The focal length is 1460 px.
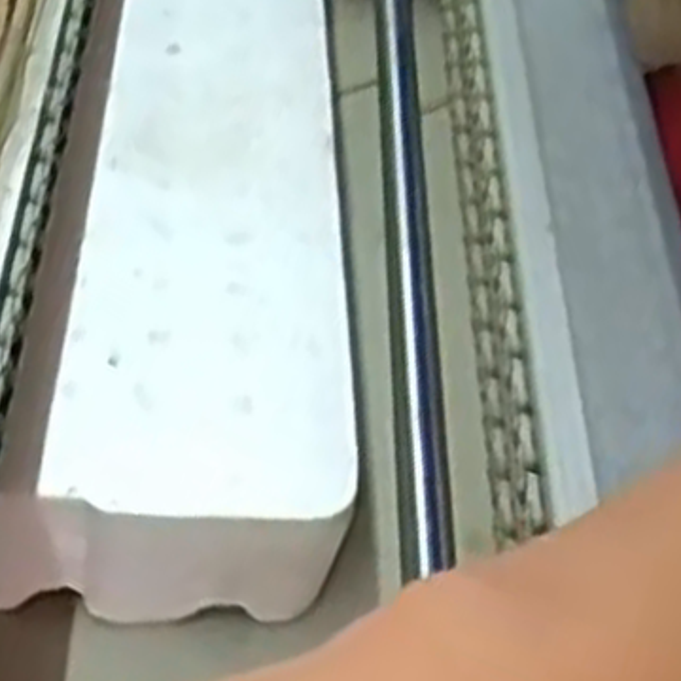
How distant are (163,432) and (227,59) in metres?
0.193

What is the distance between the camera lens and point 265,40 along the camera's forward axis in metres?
0.575

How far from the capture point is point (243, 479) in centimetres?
41.6

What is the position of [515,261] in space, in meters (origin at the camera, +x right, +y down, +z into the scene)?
(0.049, -0.023, 0.421)

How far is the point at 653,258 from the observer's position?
0.411 meters

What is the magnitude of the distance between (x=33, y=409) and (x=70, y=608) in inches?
2.70

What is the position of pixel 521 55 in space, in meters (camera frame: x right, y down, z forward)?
(0.059, -0.094, 0.484)

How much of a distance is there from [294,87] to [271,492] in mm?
200

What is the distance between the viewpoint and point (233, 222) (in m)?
0.495

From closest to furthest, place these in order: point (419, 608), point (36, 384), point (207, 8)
point (419, 608), point (36, 384), point (207, 8)

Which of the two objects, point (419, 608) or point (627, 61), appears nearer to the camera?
point (419, 608)

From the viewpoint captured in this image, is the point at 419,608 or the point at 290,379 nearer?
the point at 419,608

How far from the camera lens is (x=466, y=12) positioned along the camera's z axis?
1.712ft

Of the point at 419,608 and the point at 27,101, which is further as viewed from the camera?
the point at 27,101

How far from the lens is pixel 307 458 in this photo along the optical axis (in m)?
0.425

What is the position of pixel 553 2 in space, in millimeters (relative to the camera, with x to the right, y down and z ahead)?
(72, -115, 503)

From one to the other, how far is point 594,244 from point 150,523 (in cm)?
14.6

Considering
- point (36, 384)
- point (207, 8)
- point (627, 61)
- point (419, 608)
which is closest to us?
point (419, 608)

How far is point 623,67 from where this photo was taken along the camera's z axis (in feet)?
1.554

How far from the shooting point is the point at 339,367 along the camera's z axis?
451 mm

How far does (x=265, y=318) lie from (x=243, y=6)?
0.606 feet

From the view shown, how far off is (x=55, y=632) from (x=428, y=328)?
0.518 ft

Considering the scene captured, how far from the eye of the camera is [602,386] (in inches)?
14.81
